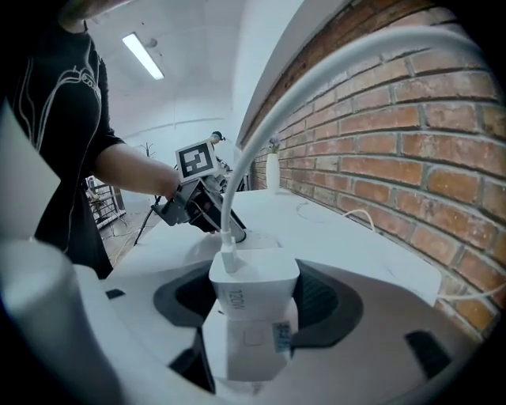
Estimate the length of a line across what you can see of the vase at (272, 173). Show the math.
True span ≈ 19.8 cm
Endpoints: (272, 153), (272, 191)
Apparent span = 191 − 153 = 38 px
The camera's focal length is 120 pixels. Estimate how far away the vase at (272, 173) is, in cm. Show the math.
Depth = focal length × true span / apparent span = 120 × 19.8 / 38 = 62.5 cm
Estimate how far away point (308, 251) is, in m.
0.21
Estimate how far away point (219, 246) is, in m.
0.24
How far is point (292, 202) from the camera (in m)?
0.49
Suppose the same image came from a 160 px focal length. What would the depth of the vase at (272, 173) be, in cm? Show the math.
Depth = focal length × true span / apparent span = 160 × 19.8 / 38 = 83.4 cm
